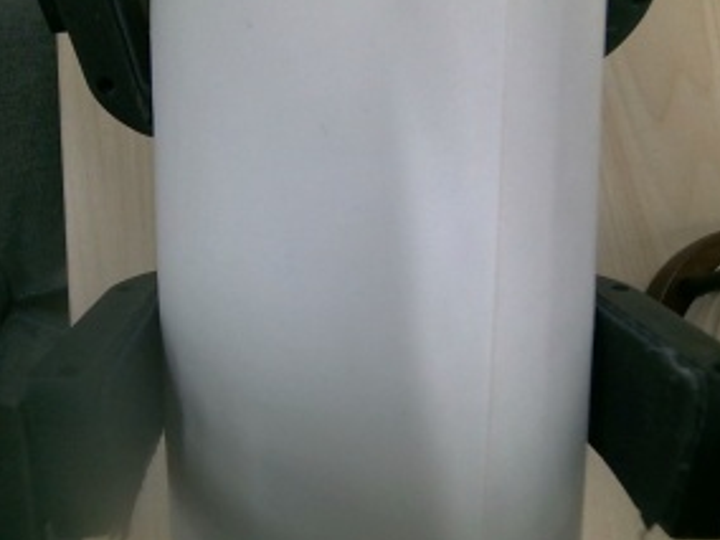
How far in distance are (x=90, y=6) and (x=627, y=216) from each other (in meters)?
0.201

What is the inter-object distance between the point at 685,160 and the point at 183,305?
220mm

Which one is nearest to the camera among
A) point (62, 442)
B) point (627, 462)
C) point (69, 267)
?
point (62, 442)

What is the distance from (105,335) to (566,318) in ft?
0.196

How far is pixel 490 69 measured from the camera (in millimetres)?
61

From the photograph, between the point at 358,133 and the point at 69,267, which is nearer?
the point at 358,133

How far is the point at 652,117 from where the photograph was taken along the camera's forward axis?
8.95 inches

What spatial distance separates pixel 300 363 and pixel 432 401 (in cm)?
1.6

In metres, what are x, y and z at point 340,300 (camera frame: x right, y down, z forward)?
(-0.002, 0.004, 0.064)

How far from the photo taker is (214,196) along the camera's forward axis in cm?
6.6

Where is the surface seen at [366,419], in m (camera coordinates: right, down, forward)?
(0.001, 0.018, 0.066)

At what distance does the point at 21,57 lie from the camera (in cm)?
27.2

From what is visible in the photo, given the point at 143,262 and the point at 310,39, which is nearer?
the point at 310,39

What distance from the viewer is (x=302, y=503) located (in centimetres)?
6.7

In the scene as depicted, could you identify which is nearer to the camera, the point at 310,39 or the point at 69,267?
the point at 310,39

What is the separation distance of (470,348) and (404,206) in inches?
0.73

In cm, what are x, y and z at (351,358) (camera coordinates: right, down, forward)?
(-0.1, 1.0, 6.5)

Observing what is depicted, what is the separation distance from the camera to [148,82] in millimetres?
92

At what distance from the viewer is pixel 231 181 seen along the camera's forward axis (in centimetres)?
6.5

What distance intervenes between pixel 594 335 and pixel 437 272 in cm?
3.5

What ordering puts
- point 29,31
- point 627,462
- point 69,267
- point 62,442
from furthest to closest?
point 29,31, point 69,267, point 627,462, point 62,442

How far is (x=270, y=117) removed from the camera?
62mm

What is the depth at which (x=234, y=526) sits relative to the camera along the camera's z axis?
71 mm
